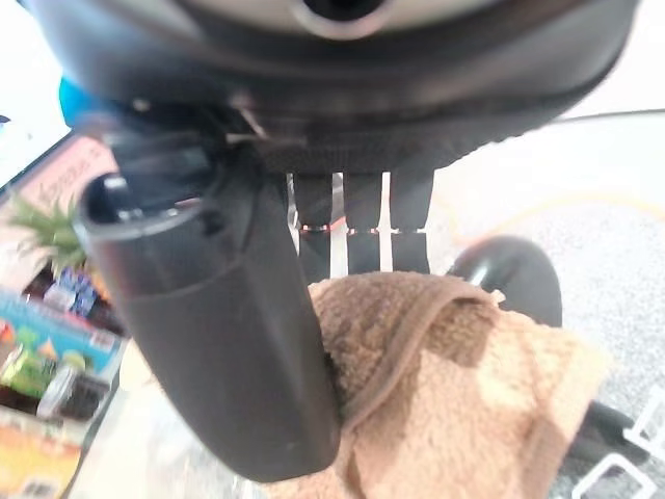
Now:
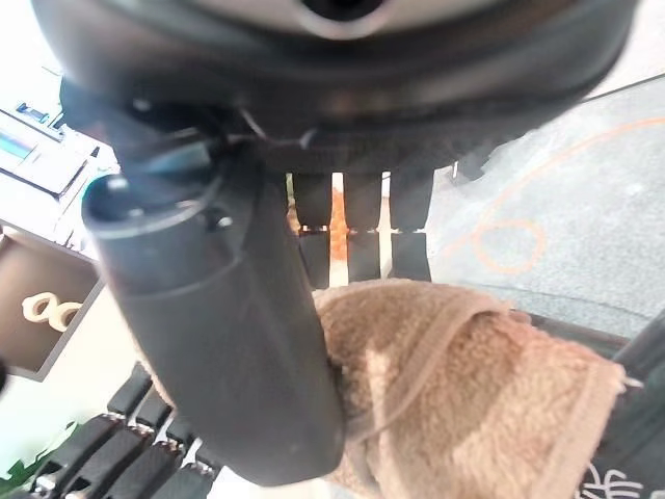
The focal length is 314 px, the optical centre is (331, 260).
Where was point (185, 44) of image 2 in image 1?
on the gripper
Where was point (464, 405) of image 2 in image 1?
moved
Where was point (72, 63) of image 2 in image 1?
on the gripper
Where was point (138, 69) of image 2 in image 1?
on the gripper
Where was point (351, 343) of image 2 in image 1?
moved
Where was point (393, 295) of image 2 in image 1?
moved
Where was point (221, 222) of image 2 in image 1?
moved
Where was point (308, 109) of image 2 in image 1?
on the gripper
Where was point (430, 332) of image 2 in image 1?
moved
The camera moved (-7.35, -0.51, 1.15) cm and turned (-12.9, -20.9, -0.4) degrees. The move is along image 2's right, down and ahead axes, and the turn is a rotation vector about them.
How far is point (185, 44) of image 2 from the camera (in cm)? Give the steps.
In image 1: it moves with the camera, so can't triangulate
Estimated depth ≈ 4.0 cm
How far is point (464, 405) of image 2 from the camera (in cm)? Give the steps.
In image 1: it moved, so can't triangulate
Estimated depth ≈ 5.7 cm
